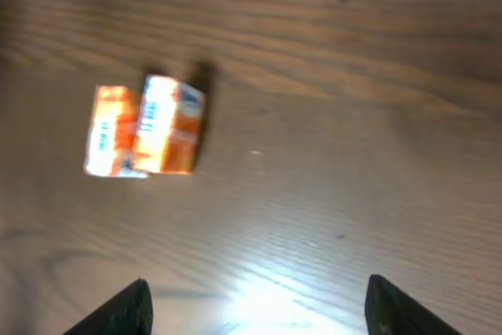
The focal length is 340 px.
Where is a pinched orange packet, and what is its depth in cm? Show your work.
Pixel: (112, 133)
Edges: (115, 175), (119, 87)
Size in pixels = √((119 - 115)² + (175 - 87)²) = 88 px
Actual size ≈ 7.2 cm
Depth = focal length × actual size / size in pixels = 340 × 7.2 / 88 = 27.8 cm
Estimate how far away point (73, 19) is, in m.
0.355
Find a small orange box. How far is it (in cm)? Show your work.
Pixel: (174, 102)
Edges: (161, 172), (177, 82)
Size in pixels = √((177 - 161)² + (172 - 82)²) = 91 px
Actual size ≈ 6.9 cm
Depth = focal length × actual size / size in pixels = 340 × 6.9 / 91 = 25.8 cm
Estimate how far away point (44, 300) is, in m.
0.366
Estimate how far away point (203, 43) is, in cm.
30.0
